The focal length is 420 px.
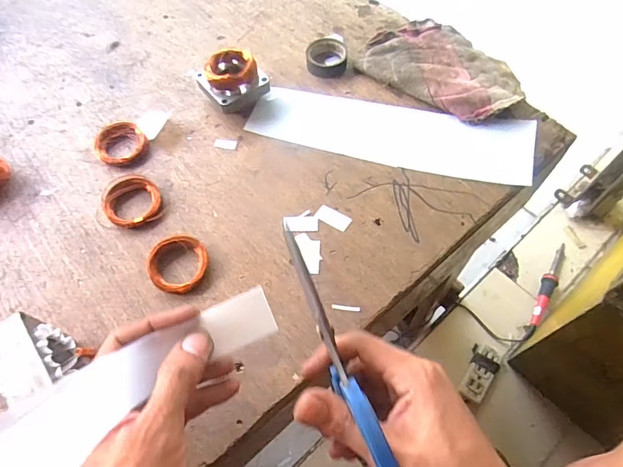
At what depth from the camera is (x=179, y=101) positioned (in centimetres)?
46.8

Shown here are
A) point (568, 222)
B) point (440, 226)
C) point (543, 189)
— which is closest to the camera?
point (440, 226)

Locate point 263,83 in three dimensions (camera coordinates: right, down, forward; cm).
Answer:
(-5.1, -15.9, 44.3)

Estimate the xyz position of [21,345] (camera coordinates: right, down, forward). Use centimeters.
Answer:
(-18.2, 7.0, 26.1)

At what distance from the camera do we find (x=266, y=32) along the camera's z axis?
1.716 ft

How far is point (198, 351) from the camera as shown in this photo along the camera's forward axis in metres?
0.24

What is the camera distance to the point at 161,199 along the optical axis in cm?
39.8

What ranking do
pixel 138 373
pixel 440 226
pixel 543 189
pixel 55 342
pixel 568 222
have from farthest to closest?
pixel 543 189 > pixel 568 222 > pixel 440 226 > pixel 55 342 > pixel 138 373

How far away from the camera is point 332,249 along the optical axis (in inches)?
14.65

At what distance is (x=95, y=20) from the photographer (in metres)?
0.55

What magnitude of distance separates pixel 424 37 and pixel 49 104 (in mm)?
443

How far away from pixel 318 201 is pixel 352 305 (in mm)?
108

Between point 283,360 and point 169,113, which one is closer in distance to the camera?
point 283,360

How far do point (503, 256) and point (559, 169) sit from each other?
42.3 centimetres

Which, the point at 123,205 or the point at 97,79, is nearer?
the point at 123,205

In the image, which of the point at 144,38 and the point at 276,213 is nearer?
the point at 276,213

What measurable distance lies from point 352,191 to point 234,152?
12.9 centimetres

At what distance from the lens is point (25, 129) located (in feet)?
1.48

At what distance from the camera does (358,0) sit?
55.1 centimetres

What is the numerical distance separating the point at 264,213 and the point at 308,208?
42 millimetres

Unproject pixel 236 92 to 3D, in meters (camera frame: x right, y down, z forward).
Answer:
(-0.078, -0.148, 0.435)

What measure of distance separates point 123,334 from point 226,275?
0.13m

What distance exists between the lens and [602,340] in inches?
21.74
